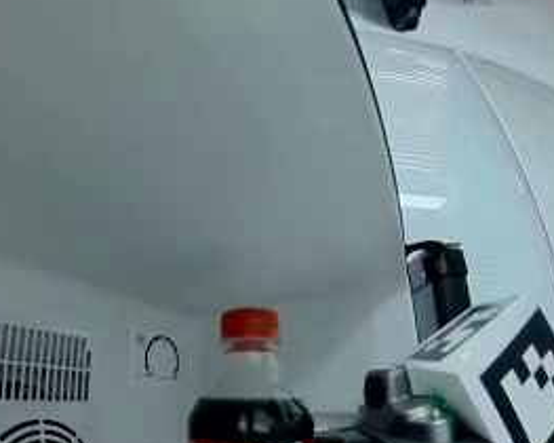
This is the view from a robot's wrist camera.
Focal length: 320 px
For the log: distance between the spot at x=399, y=330 and the spot at x=171, y=76? (Unit: mm)
=> 232
Does the gap between the lens and the spot at x=171, y=76 exceed 130 mm? (Y/N)
=> N
Tell which is farther away: the spot at x=262, y=129 or the spot at x=399, y=330.
=> spot at x=399, y=330
Is the camera more than 49 mm away from the spot at x=285, y=425? (Y/N)
=> Y
Estimate how far the spot at x=312, y=108 lies from the spot at x=285, y=425 in the physical scene. (Unit: mm)
=> 121
